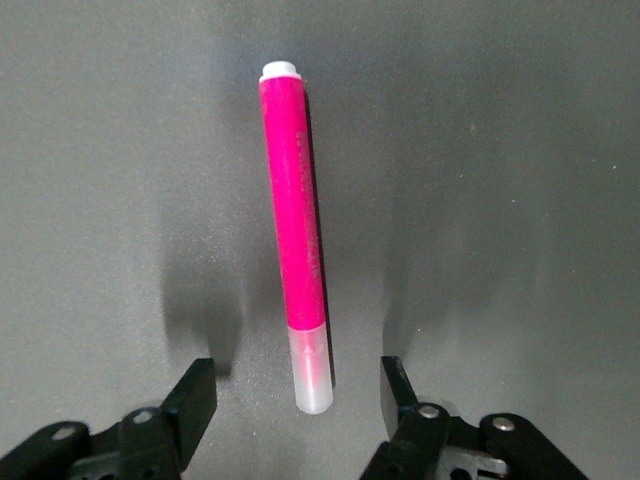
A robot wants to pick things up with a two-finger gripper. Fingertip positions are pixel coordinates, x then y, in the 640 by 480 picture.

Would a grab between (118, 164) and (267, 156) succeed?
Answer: No

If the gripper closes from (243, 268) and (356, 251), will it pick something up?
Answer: Yes

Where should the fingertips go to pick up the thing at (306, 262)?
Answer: [[251, 249], [346, 240]]

